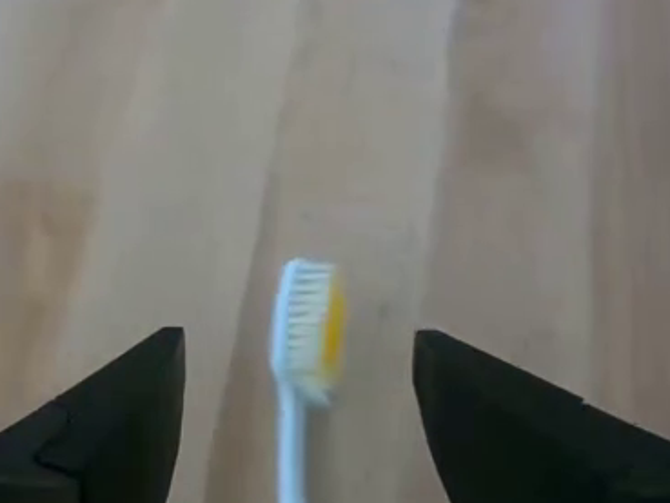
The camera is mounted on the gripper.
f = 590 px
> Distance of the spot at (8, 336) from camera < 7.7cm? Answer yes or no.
No
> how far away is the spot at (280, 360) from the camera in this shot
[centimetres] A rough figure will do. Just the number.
14
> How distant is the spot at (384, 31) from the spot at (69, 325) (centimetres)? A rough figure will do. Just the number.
12
